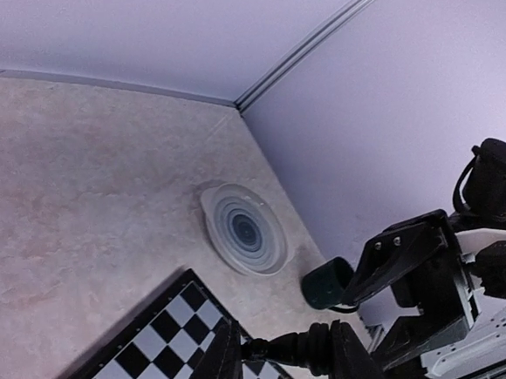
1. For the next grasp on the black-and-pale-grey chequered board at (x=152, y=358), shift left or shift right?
Left.
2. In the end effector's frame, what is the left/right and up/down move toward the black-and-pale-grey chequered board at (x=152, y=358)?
Left by 14.1cm / down by 20.8cm.
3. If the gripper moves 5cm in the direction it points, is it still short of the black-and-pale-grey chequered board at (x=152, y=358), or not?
Yes.
